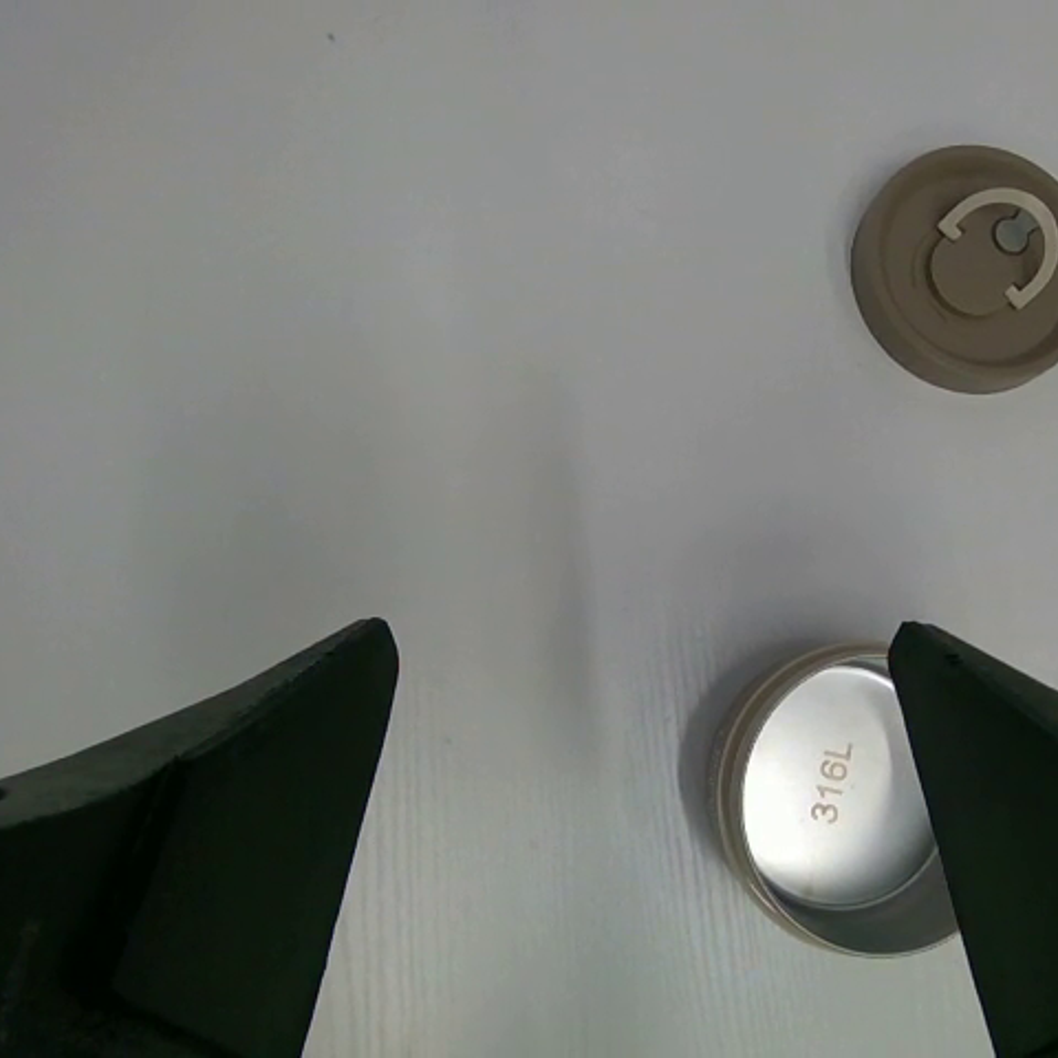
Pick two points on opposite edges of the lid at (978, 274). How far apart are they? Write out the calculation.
True size ≈ 11.1 cm
Opposite edges: (902, 172), (1048, 366)
Apparent size = √((1048 - 902)² + (366 - 172)²) = 243 px
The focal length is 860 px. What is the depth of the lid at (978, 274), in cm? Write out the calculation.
Distance from the camera = focal length · true size / apparent size = 860 · 11.1 / 243 = 39.3 cm
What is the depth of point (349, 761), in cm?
12.5
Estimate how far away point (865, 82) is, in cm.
41.1
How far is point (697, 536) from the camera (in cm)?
36.9
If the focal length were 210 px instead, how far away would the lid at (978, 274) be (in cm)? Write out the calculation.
Distance from the camera = focal length · true size / apparent size = 210 · 11.1 / 243 = 9.6 cm
